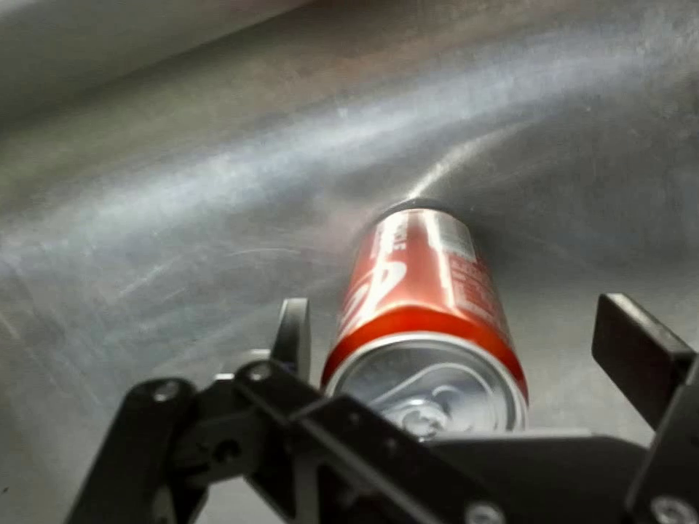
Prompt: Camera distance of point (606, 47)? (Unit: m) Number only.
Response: 0.188

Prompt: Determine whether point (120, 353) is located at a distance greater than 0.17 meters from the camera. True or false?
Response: true

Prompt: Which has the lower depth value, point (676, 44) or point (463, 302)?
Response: point (463, 302)

